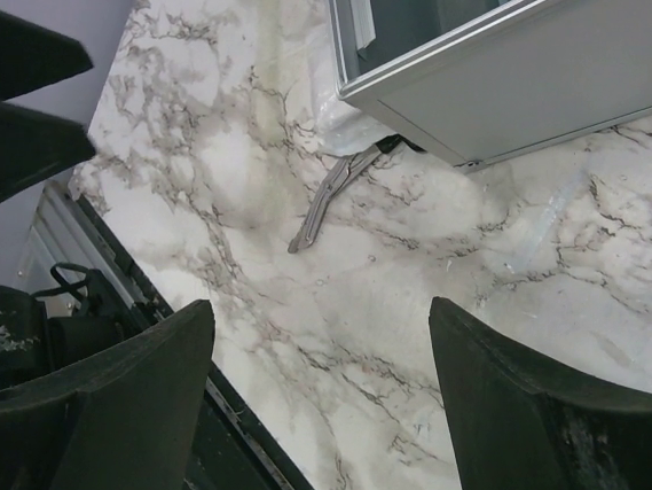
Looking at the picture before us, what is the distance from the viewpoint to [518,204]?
0.760 feet

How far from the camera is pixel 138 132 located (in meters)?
0.48

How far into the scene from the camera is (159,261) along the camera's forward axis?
43.1cm

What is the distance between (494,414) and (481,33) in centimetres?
10.4

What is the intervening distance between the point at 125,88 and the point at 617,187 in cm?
49.4

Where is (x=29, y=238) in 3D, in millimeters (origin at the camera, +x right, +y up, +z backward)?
(-414, 9, -634)

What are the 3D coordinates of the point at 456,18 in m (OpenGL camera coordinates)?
(0.077, 0.132, -0.261)

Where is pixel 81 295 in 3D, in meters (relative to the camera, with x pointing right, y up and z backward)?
(-0.267, -0.055, -0.496)

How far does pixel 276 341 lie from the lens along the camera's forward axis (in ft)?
1.07

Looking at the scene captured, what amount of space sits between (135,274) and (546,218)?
392 millimetres

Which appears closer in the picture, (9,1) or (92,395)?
(92,395)

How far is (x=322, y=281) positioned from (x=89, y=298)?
313mm

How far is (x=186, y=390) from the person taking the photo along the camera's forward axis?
122 millimetres

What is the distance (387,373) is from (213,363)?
165mm

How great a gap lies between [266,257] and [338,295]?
7.4cm

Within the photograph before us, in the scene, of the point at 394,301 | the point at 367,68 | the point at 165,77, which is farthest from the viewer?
the point at 165,77

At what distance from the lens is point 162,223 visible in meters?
0.43

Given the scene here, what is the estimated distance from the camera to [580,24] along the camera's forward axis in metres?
0.13

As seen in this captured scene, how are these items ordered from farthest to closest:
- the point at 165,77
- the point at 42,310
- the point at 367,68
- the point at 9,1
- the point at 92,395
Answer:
the point at 9,1
the point at 165,77
the point at 42,310
the point at 367,68
the point at 92,395

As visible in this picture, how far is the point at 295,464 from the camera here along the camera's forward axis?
0.30 m

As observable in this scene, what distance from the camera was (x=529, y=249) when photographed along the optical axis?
0.23 metres

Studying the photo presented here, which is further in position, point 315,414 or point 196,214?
point 196,214

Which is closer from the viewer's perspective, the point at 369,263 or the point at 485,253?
the point at 485,253
